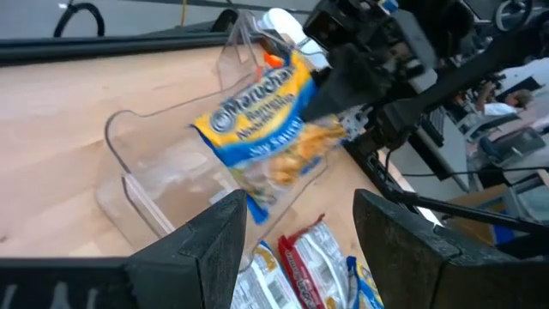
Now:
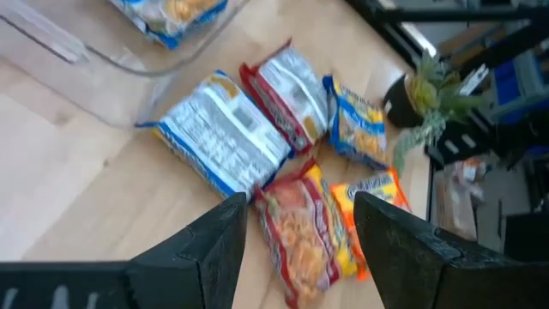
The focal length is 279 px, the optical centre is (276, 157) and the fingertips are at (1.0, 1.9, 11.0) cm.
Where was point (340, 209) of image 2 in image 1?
out of view
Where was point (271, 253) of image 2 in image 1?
out of view
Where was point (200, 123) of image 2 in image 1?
[240, 295]
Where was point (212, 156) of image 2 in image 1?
out of view
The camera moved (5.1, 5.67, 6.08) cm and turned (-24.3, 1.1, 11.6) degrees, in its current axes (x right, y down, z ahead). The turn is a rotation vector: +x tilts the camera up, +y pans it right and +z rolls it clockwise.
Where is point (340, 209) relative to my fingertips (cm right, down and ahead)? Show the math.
Match in image 1: out of view, so can't triangulate
Estimated depth ~ 32.6 cm
Right of the camera = (x - centre x) * depth / focal length = (340 - 276) * 32.6 / 279 = 7.5 cm
Down from the camera = (y - centre y) * depth / focal length = (209 - 157) * 32.6 / 279 = 6.1 cm
From the fingertips = (right, down, depth) - fingertips = (7.5, 6.1, 32.6) - (1.0, 1.9, 11.0) = (6.5, 4.2, 21.6) cm
Between the fingers? no
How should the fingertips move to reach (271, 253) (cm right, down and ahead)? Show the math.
Match in image 1: out of view, so can't triangulate
Estimated depth ~ 28.2 cm
Right of the camera = (x - centre x) * depth / focal length = (271 - 276) * 28.2 / 279 = -0.5 cm
Down from the camera = (y - centre y) * depth / focal length = (253 - 157) * 28.2 / 279 = 9.7 cm
From the fingertips = (right, down, depth) - fingertips = (-0.5, 9.7, 28.2) - (1.0, 1.9, 11.0) = (-1.5, 7.8, 17.2) cm
Between the fingers? no
